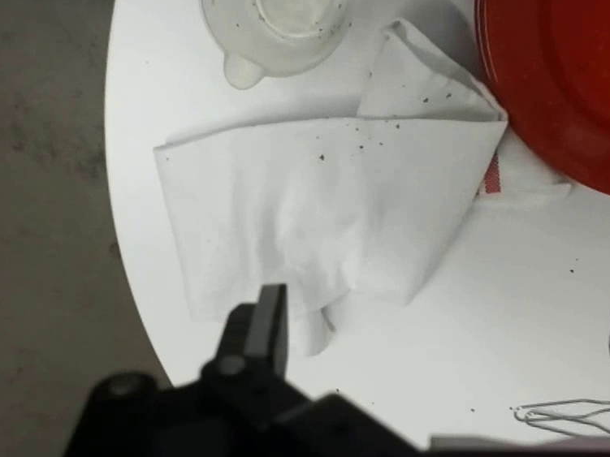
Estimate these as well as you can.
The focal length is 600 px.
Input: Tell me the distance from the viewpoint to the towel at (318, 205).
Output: It's 17.6 inches away.
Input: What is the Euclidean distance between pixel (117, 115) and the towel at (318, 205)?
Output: Roughly 6.5 inches.
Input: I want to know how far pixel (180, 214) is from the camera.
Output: Around 18.5 inches.
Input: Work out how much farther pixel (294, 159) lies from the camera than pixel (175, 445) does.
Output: It's 13.0 inches deeper.
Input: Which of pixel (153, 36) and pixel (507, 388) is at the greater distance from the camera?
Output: The farther one is pixel (507, 388).
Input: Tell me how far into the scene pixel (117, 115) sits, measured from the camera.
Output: Close to 17.9 inches.
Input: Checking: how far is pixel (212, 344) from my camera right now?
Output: Maybe 20.3 inches.
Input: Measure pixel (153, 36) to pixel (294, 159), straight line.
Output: That's roughly 5.1 inches.
